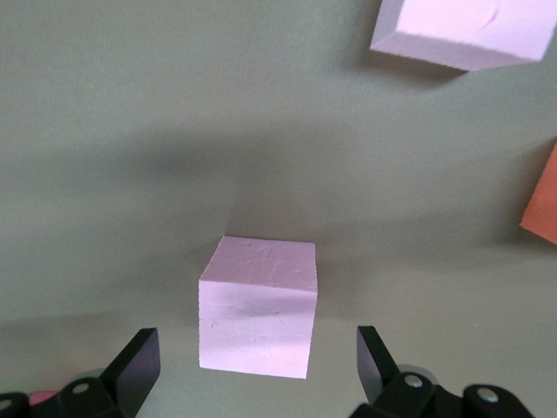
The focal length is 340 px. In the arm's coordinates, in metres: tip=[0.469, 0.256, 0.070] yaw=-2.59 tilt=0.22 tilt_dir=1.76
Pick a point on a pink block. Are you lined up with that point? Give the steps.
Pink block: at (258, 283)
Going straight down, the gripper lands at: (262, 310)
Gap right in the image ≈ -0.003 m
Gap up in the image ≈ 0.016 m
Image right, in the arm's axes = (cos(yaw), sin(yaw)) = (cos(-2.59), sin(-2.59)) = (-0.852, -0.524)
Image up, in the arm's axes = (-sin(yaw), cos(yaw)) = (0.524, -0.852)
Move = gap right × image right + gap up × image up = -0.003 × (-0.852, -0.524) + 0.016 × (0.524, -0.852) = (0.011, -0.012) m
Target = tip + move = (0.469, 0.256) + (0.011, -0.012) = (0.480, 0.244) m
Length of the move = √(0.011² + (-0.012)²) = 0.016 m
Lined up (within 0.02 m)? 0.016 < 0.02, so yes
